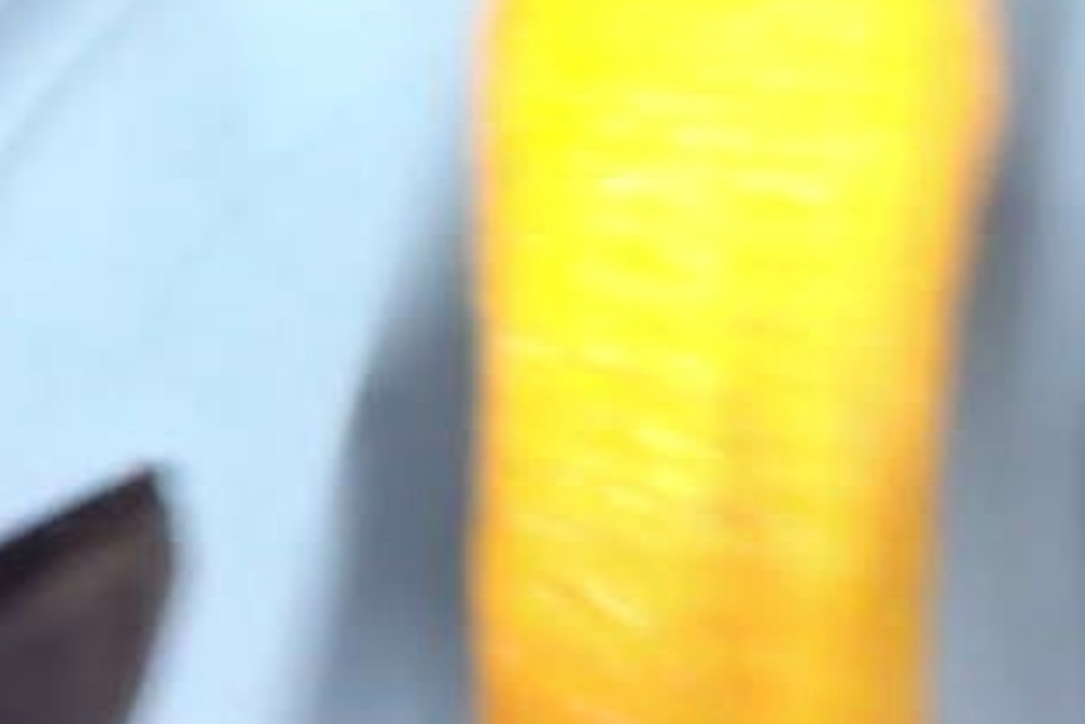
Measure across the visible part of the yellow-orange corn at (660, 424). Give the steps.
Real size ≈ 3.5 cm
Edge pixels: (479, 422), (938, 429)
Apparent size = √((938 − 479)² + (429 − 422)²) = 459 px
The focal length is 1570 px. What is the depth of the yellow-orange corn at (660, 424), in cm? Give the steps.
Depth = focal length × real size ÷ apparent size = 1570 × 3.5 ÷ 459 = 12.0 cm
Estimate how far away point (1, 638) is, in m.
0.089
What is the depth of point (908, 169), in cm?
11.7
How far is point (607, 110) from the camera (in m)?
0.116
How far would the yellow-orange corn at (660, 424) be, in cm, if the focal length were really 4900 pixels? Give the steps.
Depth = focal length × real size ÷ apparent size = 4900 × 3.5 ÷ 459 = 37.4 cm
